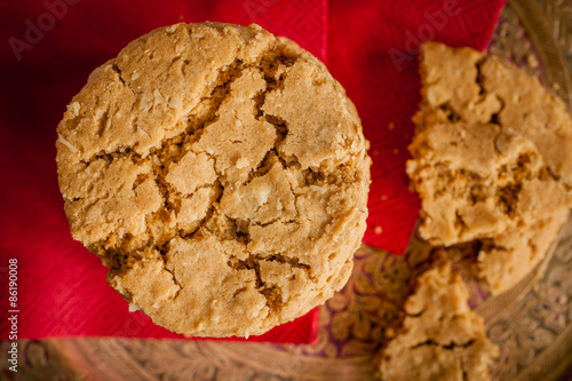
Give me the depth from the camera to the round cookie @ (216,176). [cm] Its depth is about 13.9 cm.
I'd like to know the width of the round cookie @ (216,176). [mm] The round cookie @ (216,176): about 70 mm.
